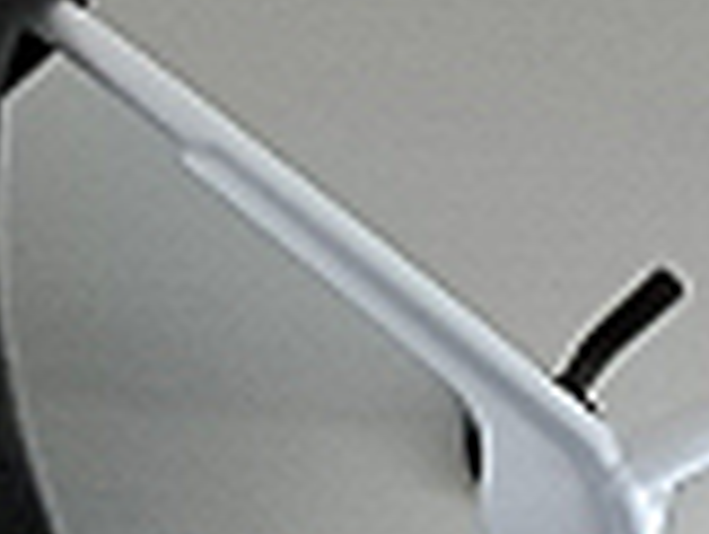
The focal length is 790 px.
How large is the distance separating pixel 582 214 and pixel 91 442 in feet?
0.569

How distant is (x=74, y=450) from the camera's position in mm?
246

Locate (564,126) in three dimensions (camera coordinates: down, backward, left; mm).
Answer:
(-50, -277, -75)

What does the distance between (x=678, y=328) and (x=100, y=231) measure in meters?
0.194

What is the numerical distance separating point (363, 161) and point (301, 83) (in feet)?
0.131

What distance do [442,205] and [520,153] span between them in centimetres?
3.5

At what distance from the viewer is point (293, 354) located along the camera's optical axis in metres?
0.252

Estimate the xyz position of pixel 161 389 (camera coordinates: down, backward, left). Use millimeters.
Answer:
(39, -252, 59)

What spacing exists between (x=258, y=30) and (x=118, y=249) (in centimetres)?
9.8

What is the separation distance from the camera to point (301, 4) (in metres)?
0.306

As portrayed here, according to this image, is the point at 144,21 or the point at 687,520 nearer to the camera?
the point at 687,520

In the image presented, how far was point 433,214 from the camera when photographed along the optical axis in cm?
26.8

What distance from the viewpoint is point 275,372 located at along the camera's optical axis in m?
0.251

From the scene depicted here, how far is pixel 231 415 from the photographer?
0.246 m

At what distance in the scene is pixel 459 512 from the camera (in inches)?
8.96

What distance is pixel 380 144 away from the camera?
280 mm

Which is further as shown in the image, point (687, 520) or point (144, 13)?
point (144, 13)

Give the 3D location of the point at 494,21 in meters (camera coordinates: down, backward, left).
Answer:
(-0.092, -0.297, -0.053)

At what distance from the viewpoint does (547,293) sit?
0.253 meters
